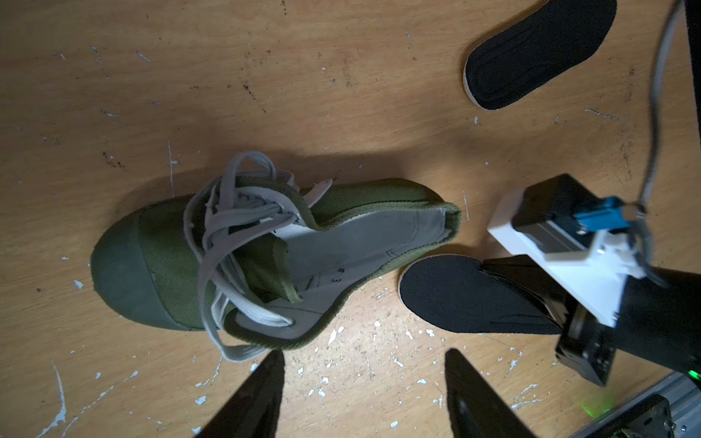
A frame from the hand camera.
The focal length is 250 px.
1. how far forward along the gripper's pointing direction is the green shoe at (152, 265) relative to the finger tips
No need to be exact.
Roughly 0.07 meters
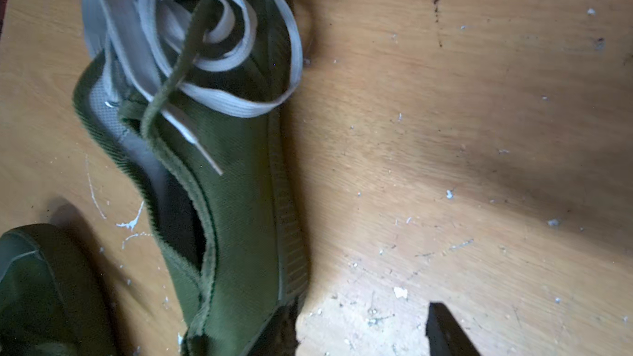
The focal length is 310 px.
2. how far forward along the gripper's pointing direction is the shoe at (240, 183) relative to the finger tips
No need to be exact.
Roughly 0.06 meters
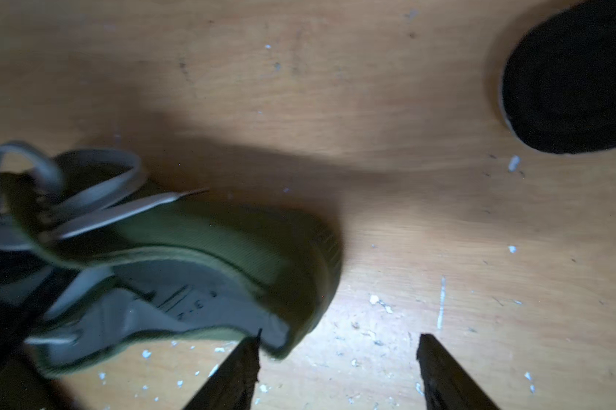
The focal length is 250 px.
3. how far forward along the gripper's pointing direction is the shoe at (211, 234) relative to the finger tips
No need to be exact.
Roughly 0.04 meters
